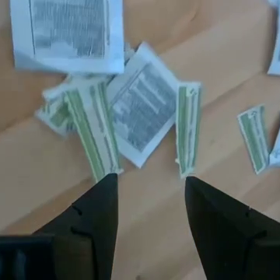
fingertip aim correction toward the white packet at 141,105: 0.2 inches left, 1.0 inches up
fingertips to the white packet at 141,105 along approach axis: 2.0 inches
